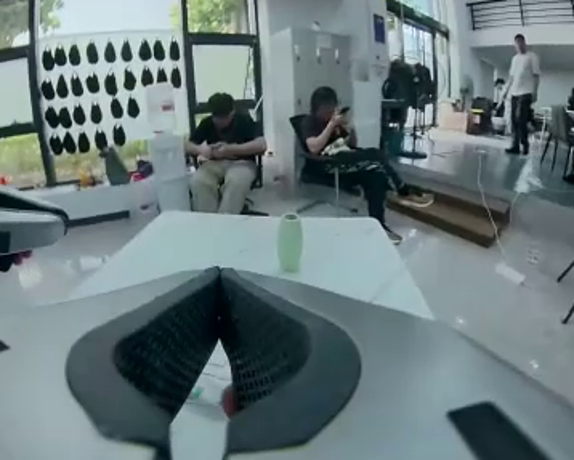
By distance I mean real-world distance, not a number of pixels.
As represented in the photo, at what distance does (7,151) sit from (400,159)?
4876 mm

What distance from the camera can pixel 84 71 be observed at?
149.1 cm

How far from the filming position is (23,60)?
1.05 meters

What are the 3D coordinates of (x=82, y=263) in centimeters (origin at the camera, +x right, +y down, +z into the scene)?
(-161.4, 39.5, 159.0)

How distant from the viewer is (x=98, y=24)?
52.51 inches

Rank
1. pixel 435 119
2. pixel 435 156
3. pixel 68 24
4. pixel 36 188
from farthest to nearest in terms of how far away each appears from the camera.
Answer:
pixel 435 119
pixel 435 156
pixel 36 188
pixel 68 24

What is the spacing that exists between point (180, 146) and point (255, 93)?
1.35 meters

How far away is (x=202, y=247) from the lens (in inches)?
24.91

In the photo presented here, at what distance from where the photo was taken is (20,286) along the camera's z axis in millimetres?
1205

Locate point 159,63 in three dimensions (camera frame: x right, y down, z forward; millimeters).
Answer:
(-1320, -1736, 1887)

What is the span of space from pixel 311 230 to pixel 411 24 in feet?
17.31

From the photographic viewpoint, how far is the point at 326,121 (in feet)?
6.61

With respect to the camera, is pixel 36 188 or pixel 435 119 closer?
pixel 36 188

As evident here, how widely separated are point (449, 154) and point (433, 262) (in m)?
2.33

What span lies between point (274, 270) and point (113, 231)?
86.34 inches

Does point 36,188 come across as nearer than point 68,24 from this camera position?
No

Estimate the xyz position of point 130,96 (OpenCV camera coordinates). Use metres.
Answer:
(-1.625, -1.336, 1.894)

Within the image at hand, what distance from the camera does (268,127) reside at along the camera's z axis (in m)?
2.79

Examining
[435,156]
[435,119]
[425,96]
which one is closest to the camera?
[435,156]

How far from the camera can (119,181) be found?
6.581 ft

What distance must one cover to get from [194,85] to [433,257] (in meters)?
2.85

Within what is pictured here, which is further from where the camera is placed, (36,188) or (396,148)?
(396,148)

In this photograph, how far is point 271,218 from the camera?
2.575ft
